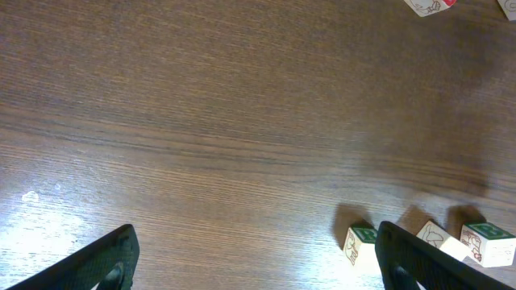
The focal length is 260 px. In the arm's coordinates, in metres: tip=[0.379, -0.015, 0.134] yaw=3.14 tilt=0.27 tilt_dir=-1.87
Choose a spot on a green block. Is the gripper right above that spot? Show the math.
Green block: pixel (486, 229)
Spot straight below the gripper: (244, 150)
Gap right in the picture ≈ 0.246 m
Gap up in the picture ≈ -0.083 m
Picture right, in the arm's axes = (cos(yaw), sin(yaw)) = (cos(3.14), sin(3.14)) = (-1.000, 0.002)
Picture up, in the arm's axes = (-sin(yaw), cos(yaw)) = (-0.002, -1.000)
Move = gap right × picture right + gap up × picture up = 0.246 × (-1.000, 0.002) + (-0.083) × (-0.002, -1.000) = (-0.246, 0.083) m
Goal = tip + move = (0.379, -0.015) + (-0.246, 0.083) = (0.133, 0.068) m
Length of the move = √((-0.246)² + 0.083²) = 0.260 m
Lined up (within 0.02 m)? 0.260 ≥ 0.02, so no
